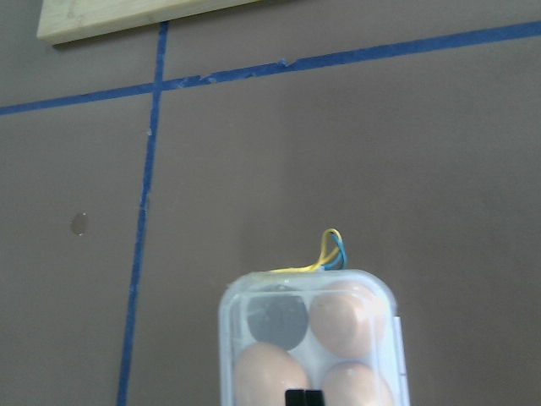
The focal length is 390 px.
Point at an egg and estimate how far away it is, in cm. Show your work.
Pixel: (352, 384)
Edges: (322, 384), (386, 384)
Size in pixels = 386 - 322 = 64 px
Actual size ≈ 3.6 cm
Depth = focal length * actual size / size in pixels = 390 * 3.6 / 64 = 21.9 cm
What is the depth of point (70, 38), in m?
0.419
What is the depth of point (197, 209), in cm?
33.1
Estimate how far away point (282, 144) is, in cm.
30.9
